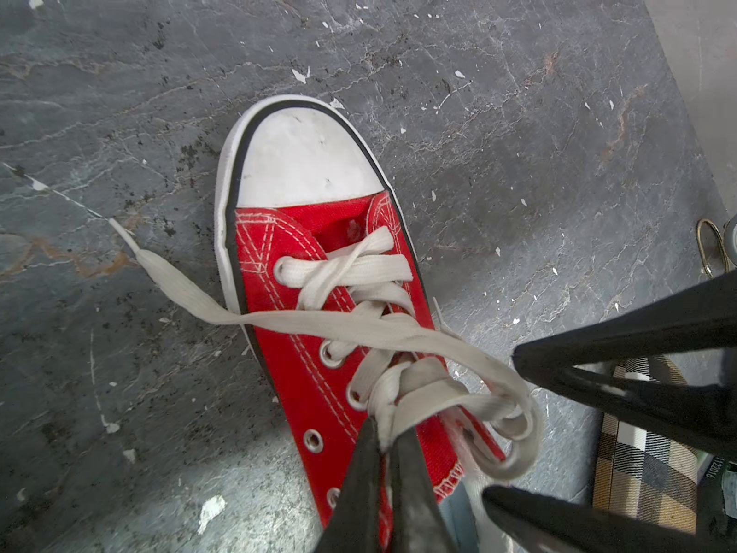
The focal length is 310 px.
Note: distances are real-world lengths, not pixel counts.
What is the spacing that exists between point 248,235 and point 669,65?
574 millimetres

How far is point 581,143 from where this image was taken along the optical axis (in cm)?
27.3

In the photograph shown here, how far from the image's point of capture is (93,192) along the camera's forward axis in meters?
0.136

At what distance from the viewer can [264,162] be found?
13.5cm

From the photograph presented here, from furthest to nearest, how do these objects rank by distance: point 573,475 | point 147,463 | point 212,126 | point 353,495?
point 573,475 > point 212,126 > point 147,463 > point 353,495

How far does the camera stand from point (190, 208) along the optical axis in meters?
0.148

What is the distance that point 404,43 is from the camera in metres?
0.210

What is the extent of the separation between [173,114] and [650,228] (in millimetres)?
409

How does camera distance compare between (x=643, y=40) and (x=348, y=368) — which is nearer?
(x=348, y=368)

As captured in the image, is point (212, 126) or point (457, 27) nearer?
point (212, 126)

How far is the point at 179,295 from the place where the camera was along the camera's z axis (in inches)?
5.52

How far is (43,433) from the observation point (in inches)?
4.76

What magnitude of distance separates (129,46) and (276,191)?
9.8cm

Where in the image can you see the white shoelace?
(329,328)

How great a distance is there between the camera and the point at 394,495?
2.81 inches

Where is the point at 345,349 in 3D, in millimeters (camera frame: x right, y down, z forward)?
(-8, 23, 107)

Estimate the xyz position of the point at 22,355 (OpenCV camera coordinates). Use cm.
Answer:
(-12.5, 2.7, 12.2)

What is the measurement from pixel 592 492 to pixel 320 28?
34.4 centimetres
